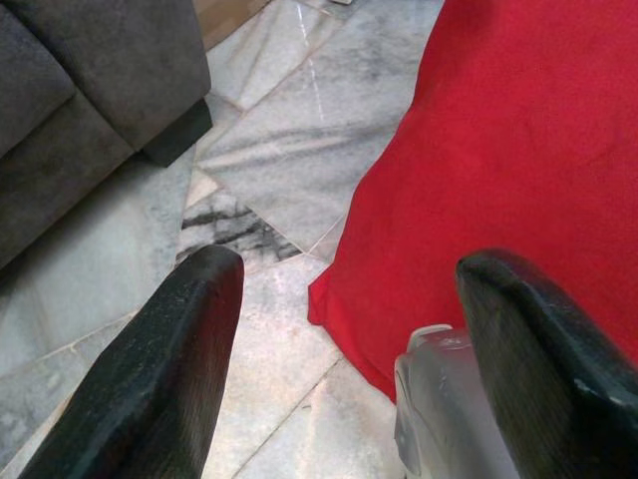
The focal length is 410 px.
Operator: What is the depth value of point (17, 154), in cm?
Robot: Roughly 51 cm
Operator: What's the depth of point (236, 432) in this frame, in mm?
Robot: Roughly 514 mm
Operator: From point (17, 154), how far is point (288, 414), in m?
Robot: Roughly 0.48 m
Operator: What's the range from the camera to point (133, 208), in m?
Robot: Roughly 0.70 m
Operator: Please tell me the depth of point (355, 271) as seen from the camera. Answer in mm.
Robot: Roughly 458 mm
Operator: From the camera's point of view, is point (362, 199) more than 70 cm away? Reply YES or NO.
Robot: NO
